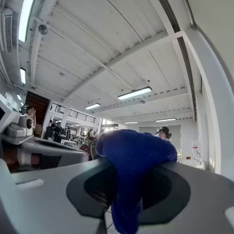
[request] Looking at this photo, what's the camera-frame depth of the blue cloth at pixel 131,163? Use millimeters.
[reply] It's roughly 80 millimeters from the lens.
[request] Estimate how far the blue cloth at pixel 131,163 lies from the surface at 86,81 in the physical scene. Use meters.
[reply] It's about 3.074 meters.
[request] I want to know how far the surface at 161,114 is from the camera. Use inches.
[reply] 177.5 inches, roughly.
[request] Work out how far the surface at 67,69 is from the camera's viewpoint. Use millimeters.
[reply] Around 2455 millimeters.
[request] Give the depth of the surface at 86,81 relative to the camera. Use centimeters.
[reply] The depth is 276.0 centimeters.
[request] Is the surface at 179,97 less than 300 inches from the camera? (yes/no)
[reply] Yes.
